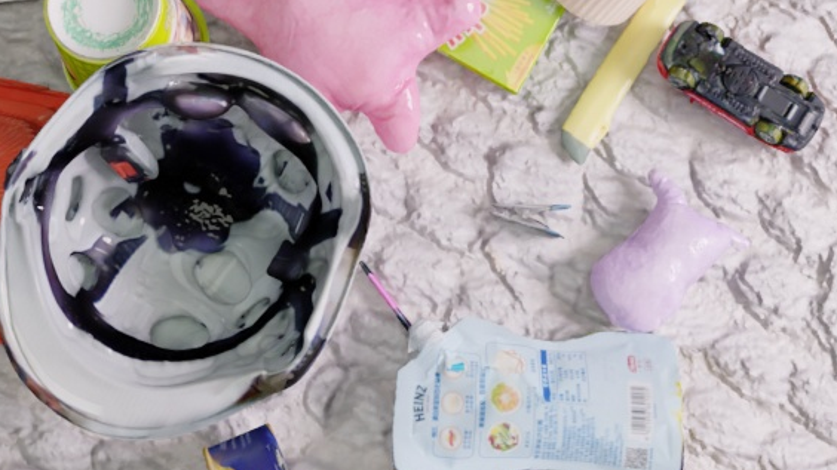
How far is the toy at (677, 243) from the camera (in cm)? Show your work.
Opposite edges: (701, 210), (611, 323)
Actual size ≈ 9.9 cm
Apparent size = √((701 − 611)² + (323 − 210)²) = 144 px
Focal length ≈ 1360 px
Distance from the camera = focal length × actual size ÷ apparent size = 1360 × 9.9 ÷ 144 = 93.5 cm
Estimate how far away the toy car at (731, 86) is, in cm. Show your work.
Opposite edges: (665, 39), (817, 131)
Actual size ≈ 12.6 cm
Apparent size = √((817 − 665)² + (131 − 39)²) = 178 px
Distance from the camera = focal length × actual size ÷ apparent size = 1360 × 12.6 ÷ 178 = 96.3 cm
